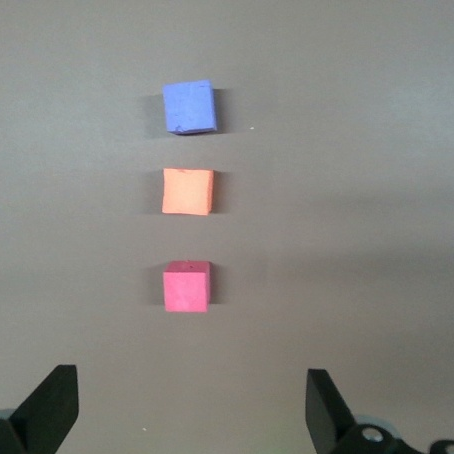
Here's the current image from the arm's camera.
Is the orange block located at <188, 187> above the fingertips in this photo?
yes
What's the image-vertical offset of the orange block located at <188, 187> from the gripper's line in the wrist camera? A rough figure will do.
up 11 cm
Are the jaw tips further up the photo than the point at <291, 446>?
yes
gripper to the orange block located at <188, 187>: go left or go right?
left
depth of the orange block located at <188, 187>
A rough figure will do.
approx. 52 cm
